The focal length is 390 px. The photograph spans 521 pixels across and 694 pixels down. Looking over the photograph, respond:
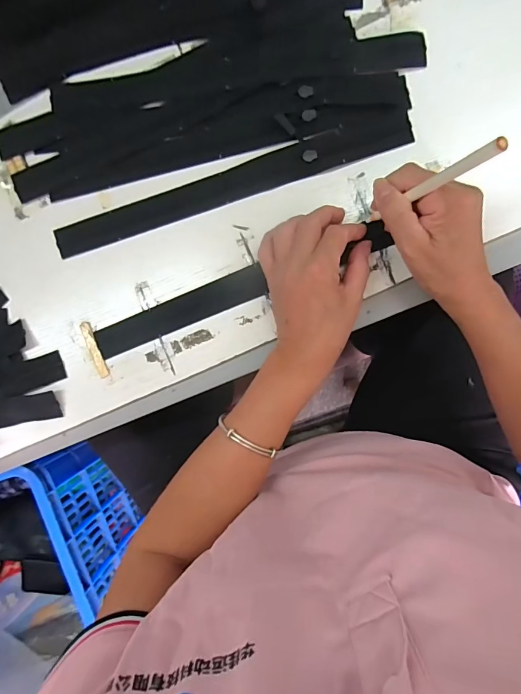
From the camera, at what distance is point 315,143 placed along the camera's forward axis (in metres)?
0.351

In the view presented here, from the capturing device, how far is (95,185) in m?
0.382

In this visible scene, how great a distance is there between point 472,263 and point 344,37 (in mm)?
234

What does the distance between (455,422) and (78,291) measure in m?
0.458

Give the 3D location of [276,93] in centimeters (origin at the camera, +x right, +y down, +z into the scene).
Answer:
(1.5, -23.0, 35.2)

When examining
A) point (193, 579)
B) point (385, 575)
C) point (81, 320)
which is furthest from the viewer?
point (81, 320)

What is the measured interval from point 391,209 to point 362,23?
19.1 cm

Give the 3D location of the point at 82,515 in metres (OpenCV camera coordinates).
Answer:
(-0.297, 0.280, 0.645)

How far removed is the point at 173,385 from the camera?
0.393 m

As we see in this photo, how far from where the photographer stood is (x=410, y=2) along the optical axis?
34.4 cm

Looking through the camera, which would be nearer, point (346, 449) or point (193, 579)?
point (193, 579)

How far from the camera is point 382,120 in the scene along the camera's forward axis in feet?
1.150

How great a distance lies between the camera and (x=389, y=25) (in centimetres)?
34.7

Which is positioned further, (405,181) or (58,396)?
(58,396)

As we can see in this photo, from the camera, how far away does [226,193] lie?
14.61 inches

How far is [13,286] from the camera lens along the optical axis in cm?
40.0

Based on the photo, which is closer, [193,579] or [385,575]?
[385,575]

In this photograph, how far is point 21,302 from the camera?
0.400 metres

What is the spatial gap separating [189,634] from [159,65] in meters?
0.462

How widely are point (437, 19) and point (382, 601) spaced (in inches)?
17.89

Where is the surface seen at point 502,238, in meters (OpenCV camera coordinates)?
(0.220, -0.099, 0.353)

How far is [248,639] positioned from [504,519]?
0.524 feet

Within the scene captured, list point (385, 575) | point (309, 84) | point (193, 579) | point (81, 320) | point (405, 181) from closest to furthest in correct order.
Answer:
1. point (385, 575)
2. point (193, 579)
3. point (405, 181)
4. point (309, 84)
5. point (81, 320)
